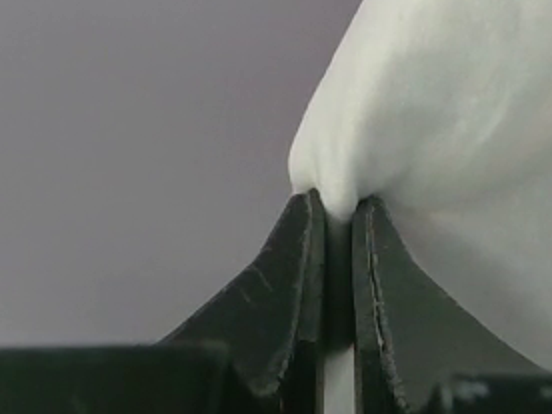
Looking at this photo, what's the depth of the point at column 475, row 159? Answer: About 6.1 in.
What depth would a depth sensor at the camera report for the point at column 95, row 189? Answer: 14.6 in.
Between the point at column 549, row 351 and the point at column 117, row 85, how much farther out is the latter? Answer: Roughly 6.4 in.
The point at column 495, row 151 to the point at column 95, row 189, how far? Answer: Looks like 9.8 in.
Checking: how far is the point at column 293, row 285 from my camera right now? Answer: Approximately 3.9 in.
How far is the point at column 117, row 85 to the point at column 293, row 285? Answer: Straight line: 10.1 in.
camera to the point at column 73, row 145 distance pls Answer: Somewhere near 13.9 in.
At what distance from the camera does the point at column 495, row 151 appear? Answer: 6.2 in.
